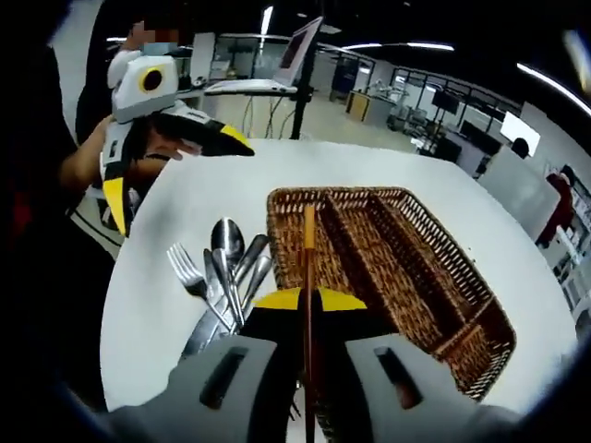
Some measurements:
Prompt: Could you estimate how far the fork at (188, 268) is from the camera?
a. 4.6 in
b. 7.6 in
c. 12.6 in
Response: b

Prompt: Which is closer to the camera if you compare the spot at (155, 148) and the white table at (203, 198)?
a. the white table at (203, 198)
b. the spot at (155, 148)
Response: b

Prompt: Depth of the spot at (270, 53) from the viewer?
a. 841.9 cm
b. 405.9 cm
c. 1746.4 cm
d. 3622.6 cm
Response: b

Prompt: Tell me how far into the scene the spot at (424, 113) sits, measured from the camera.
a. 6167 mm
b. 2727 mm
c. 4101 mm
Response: c

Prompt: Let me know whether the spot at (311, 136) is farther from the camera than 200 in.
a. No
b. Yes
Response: a

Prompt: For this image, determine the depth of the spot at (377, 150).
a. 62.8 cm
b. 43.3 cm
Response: a

